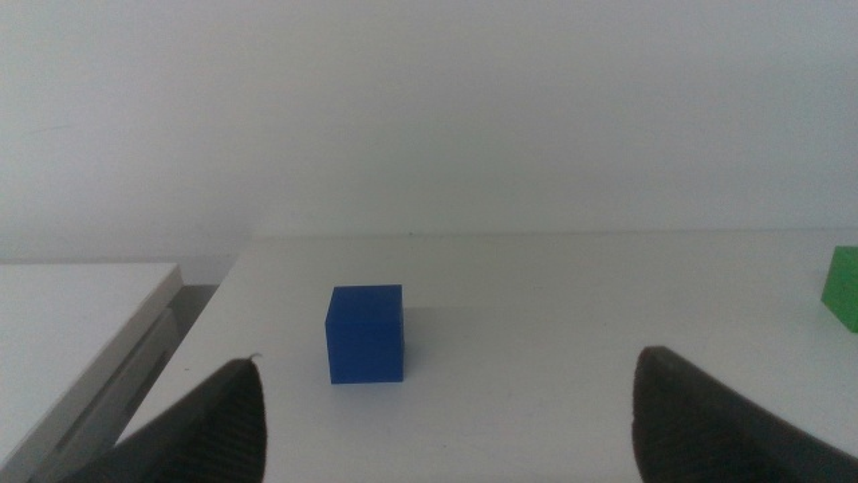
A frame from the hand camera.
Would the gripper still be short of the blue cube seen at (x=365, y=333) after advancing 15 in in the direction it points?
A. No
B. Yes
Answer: A
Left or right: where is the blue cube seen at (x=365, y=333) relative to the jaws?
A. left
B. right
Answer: A
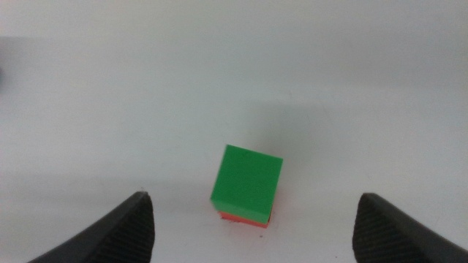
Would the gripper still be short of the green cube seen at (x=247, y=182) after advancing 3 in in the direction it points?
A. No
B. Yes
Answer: B
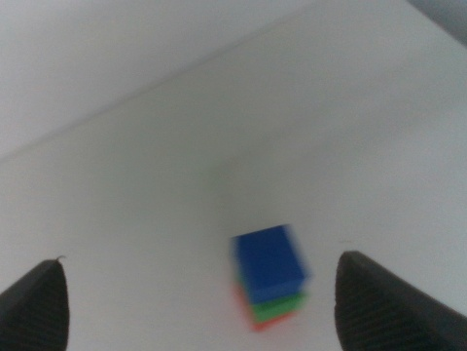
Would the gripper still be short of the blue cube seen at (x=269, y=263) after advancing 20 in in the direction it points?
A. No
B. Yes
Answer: A
